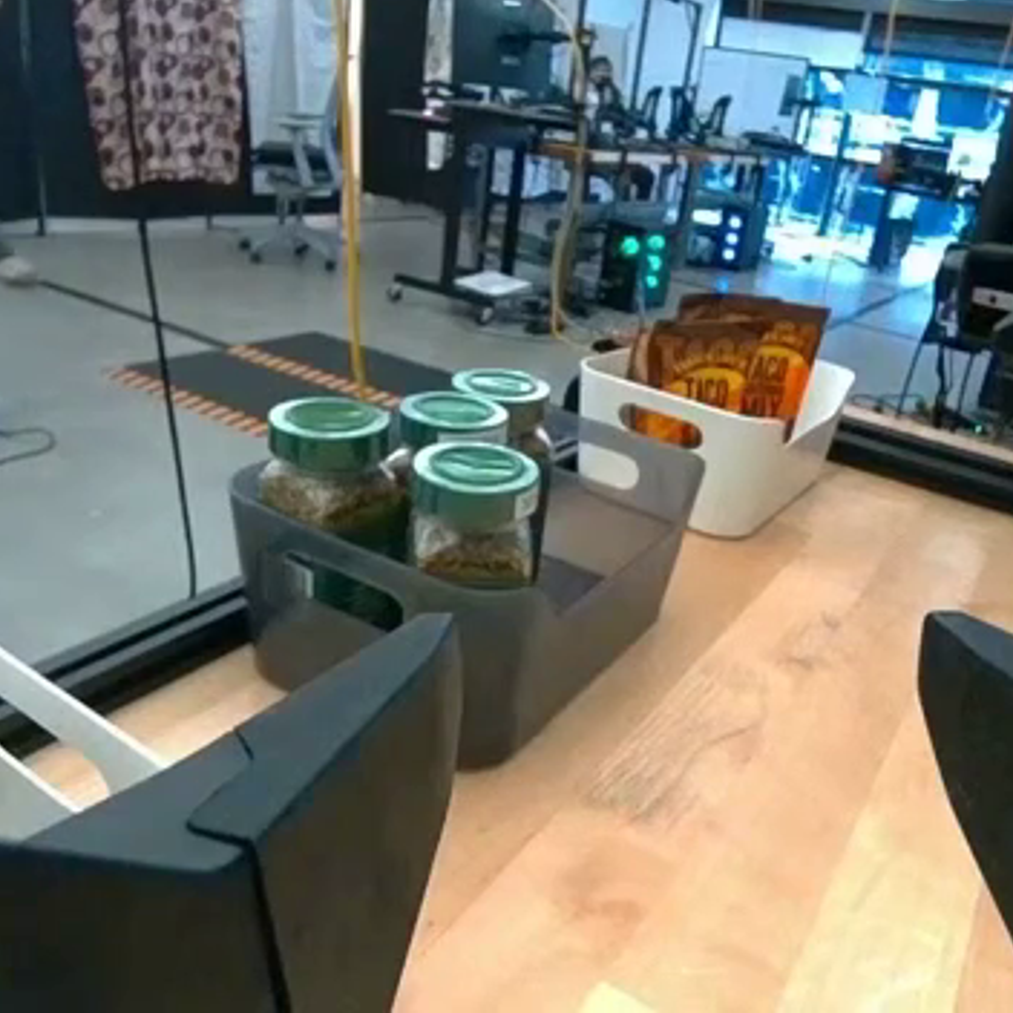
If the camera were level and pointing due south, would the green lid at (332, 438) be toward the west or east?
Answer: East
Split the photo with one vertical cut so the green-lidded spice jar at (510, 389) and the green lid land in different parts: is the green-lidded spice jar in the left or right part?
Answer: Right
